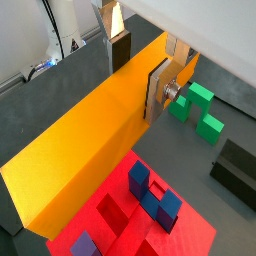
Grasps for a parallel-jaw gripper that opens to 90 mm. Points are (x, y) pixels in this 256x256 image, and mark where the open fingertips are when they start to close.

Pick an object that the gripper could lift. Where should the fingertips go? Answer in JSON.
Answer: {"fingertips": [[126, 171], [151, 195]]}

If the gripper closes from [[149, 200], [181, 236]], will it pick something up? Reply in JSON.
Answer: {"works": true}

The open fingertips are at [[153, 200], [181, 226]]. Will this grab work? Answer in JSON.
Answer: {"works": true}

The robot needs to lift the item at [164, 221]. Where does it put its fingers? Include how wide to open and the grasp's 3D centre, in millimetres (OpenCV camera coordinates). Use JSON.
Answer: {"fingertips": [[155, 199], [180, 224]], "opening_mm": 52, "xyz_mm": [79, 114, 287]}

